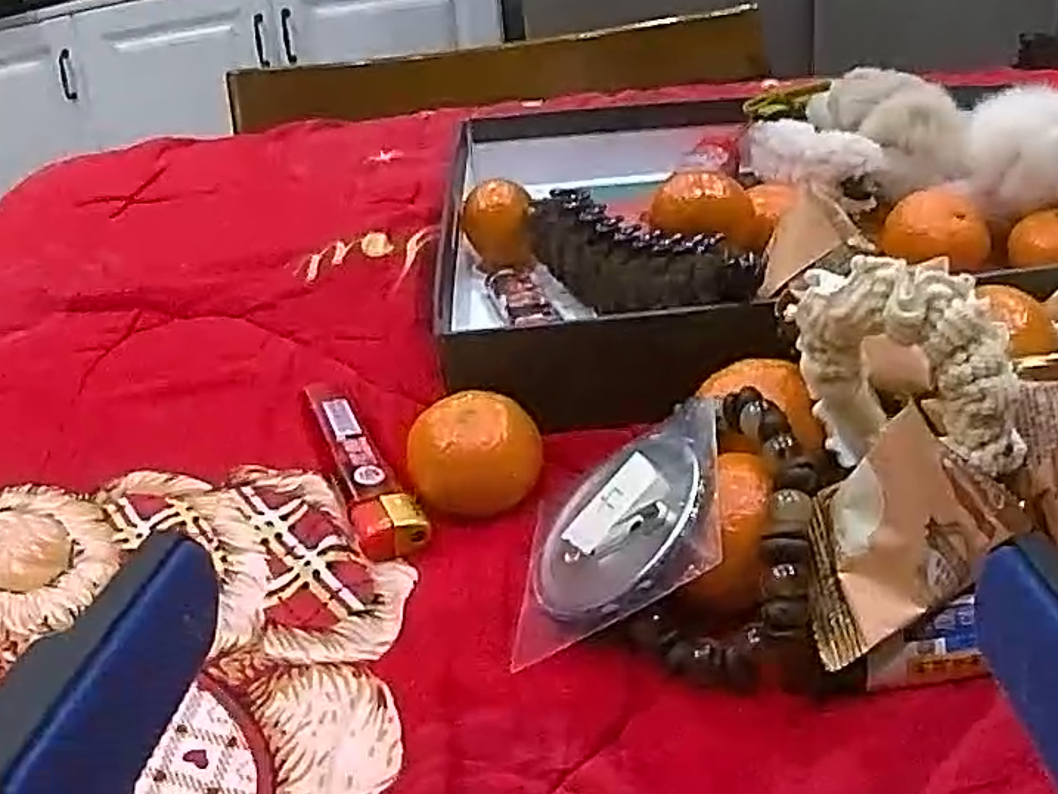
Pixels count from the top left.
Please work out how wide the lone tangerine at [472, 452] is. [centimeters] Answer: roughly 3.8 centimeters
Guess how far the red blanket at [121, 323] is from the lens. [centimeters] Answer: roughly 35.3 centimeters
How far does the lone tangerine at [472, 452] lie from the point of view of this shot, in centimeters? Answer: roughly 24.0 centimeters
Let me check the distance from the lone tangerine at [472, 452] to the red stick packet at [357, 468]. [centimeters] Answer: roughly 3.9 centimeters
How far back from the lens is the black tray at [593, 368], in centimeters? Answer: roughly 26.7 centimeters
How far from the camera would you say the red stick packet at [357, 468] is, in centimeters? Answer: roughly 25.2 centimeters
